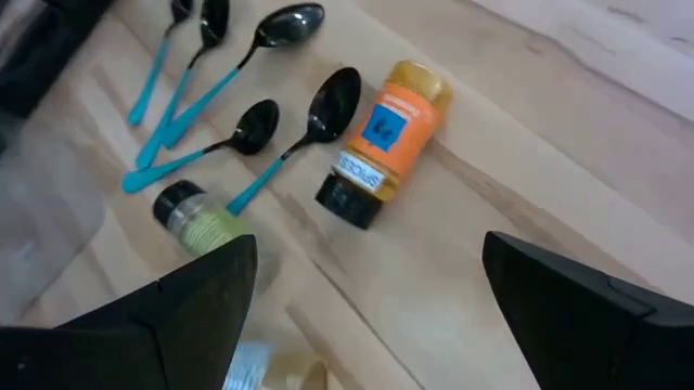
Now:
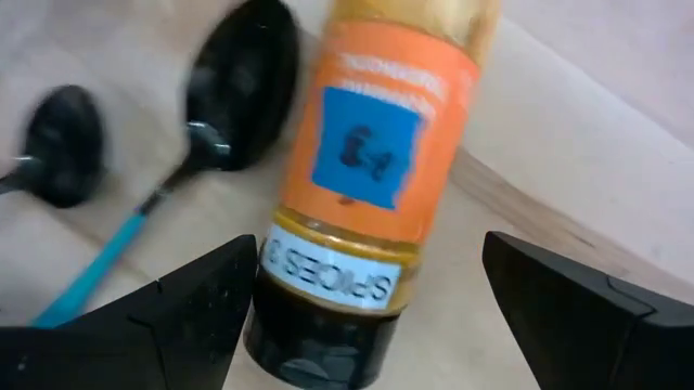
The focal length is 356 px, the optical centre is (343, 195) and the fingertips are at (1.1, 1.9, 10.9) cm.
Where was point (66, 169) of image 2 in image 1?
[256, 134]
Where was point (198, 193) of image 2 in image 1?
[308, 153]
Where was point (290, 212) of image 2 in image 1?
[350, 146]
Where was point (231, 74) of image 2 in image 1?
[331, 97]
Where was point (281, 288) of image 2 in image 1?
[338, 172]
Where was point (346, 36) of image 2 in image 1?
[389, 87]
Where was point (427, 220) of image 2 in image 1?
[403, 163]
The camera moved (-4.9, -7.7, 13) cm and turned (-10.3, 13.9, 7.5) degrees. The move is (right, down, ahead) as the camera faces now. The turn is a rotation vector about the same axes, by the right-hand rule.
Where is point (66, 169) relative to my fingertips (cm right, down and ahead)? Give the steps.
Same point in image 1: (256, 134)
Lens distortion: small
Corrected for the turn = (256, 134) rotated by (10.3, -13.9, -7.5) degrees = (136, 75)
Parallax in y = 75 - 169 = -94 px
Pixels from centre = 75 - 195 = -120 px
Depth = (focal length · move down - pixels from centre · move ahead) / parallax = (356 · (-7.7) - (-120) · 13) / (-94) = (-2741.2 - (-1560)) / (-94) = -1181.2 / (-94) = 12.6 cm
Right of the camera = (x - centre x) · depth / focal length = (66 - 343) · 12.6 / 356 = -9.8 cm
Down from the camera = (y - centre y) · depth / focal length = (169 - 195) · 12.6 / 356 = -0.9 cm
Offset = (right, down, depth) - fingertips = (-9.8, -0.9, 12.6) - (1.1, 1.9, 10.9) = (-10.9, -2.8, 1.7) cm
Between the fingers? no
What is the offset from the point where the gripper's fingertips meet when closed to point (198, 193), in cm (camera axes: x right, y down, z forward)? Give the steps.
Same point in image 1: (308, 153)
Lens distortion: small
Corrected for the turn = (308, 153) rotated by (10.3, -13.9, -7.5) degrees = (203, 93)
Parallax in y = 93 - 193 = -100 px
Pixels from centre = 93 - 195 = -102 px
Depth = (focal length · move down - pixels from centre · move ahead) / parallax = (356 · (-7.7) - (-102) · 13) / (-100) = (-2741.2 - (-1326)) / (-100) = -1415.2 / (-100) = 14.2 cm
Right of the camera = (x - centre x) · depth / focal length = (198 - 343) · 14.2 / 356 = -5.8 cm
Down from the camera = (y - centre y) · depth / focal length = (193 - 195) · 14.2 / 356 = -0.1 cm
Offset = (right, down, depth) - fingertips = (-5.8, -0.1, 14.2) - (1.1, 1.9, 10.9) = (-6.9, -2.0, 3.3) cm
Between the fingers? no
